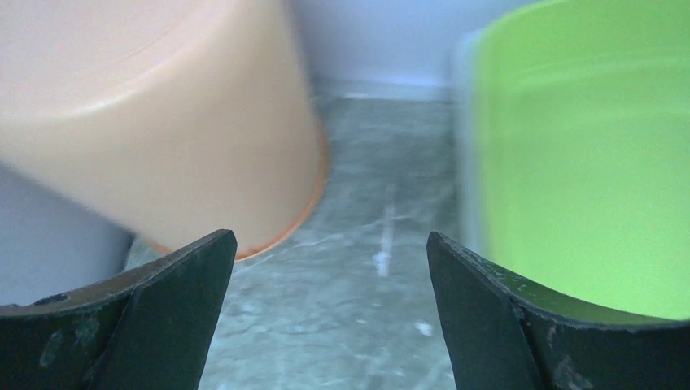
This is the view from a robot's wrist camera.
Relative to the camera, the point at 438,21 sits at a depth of 364 mm.
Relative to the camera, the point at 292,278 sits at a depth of 371 mm.
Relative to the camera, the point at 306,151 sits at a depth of 332 mm.
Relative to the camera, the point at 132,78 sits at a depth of 161 mm.
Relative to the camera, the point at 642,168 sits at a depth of 307 mm.
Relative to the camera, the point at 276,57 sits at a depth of 223 mm.
